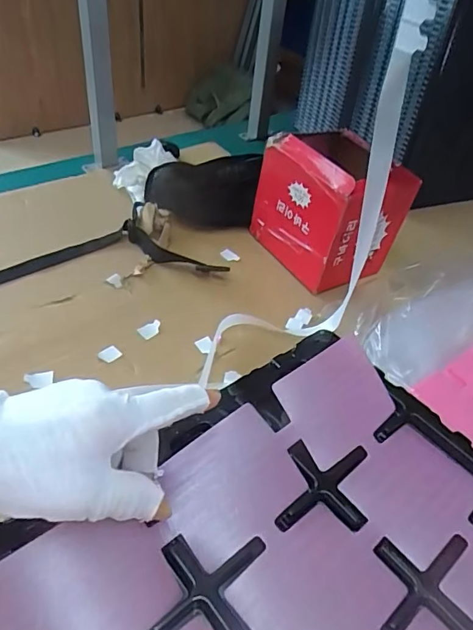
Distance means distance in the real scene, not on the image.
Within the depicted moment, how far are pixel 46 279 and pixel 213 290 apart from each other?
196 millimetres

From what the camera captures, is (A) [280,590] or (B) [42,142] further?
(B) [42,142]

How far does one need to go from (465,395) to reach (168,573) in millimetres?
346

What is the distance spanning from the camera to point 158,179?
2.246 feet

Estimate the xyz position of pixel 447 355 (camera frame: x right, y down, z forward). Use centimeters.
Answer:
(22.8, 4.4, 52.3)

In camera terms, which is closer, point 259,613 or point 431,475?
point 259,613

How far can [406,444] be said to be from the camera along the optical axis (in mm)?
354

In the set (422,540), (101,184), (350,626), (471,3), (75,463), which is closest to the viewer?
(75,463)

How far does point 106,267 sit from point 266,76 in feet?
1.620

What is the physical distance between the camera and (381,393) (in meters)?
0.370

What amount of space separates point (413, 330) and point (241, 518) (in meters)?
0.288

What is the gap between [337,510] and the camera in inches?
12.39

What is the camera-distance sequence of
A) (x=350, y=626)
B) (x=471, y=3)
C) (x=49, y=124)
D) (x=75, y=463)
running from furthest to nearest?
(x=49, y=124) → (x=471, y=3) → (x=350, y=626) → (x=75, y=463)

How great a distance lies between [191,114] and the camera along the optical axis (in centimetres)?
226.3

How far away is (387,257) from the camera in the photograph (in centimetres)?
64.1

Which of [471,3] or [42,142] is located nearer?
[471,3]

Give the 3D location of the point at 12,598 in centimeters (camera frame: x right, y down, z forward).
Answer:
(-11.2, 14.1, 24.0)

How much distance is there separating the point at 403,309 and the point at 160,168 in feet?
1.264

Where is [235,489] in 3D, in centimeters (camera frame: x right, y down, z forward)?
(-0.1, 11.1, 30.7)

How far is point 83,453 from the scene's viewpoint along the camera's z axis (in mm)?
237

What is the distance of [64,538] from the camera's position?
259 mm

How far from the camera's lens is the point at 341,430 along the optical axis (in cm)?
34.8

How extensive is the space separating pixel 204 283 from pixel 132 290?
0.087 meters
